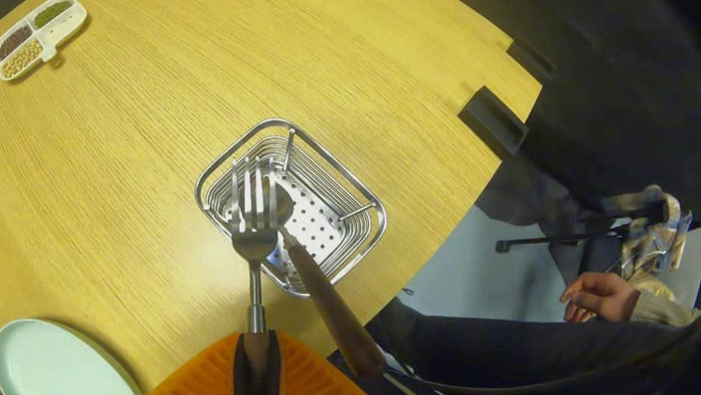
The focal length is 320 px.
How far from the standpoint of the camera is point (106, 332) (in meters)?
0.197

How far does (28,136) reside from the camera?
0.219 meters

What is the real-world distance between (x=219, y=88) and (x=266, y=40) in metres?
0.090

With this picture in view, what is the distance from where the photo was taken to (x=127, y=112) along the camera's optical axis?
253mm

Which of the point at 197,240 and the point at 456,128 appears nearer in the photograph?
the point at 197,240

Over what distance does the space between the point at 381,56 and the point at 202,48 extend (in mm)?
200

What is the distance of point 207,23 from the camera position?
0.299 meters

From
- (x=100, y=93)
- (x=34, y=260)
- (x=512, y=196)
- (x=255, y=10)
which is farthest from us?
(x=512, y=196)

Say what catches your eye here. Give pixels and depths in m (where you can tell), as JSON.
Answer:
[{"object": "fork", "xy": [253, 222]}, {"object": "plate", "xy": [56, 376], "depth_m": 0.158}, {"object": "wire holder", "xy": [292, 205]}]

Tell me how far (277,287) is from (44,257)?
0.238 meters

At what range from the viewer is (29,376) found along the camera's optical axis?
14.3 cm

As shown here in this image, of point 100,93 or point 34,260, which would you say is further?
point 100,93

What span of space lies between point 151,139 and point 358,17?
29.9 cm

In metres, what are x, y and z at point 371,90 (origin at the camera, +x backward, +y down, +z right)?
(-0.316, -0.126, 0.027)

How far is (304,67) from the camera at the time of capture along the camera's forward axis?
1.007 feet

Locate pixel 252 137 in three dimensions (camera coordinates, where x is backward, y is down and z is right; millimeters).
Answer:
(-271, -62, -86)

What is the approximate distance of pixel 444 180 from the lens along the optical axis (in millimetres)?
306

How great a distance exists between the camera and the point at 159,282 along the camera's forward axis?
224 millimetres
